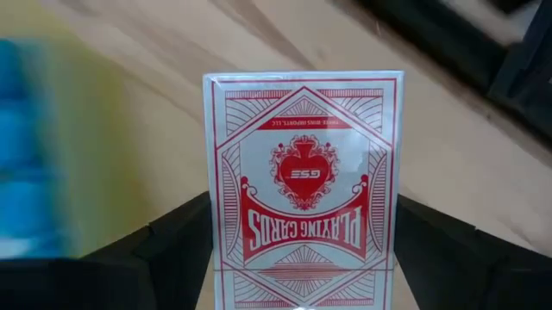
Q: Fingertips to the red-and-white playing-card box @ 304,172, what's the distance?
(A) 0.091 meters
(B) 0.020 meters
(C) 0.042 meters
(D) 0.009 meters
A: B
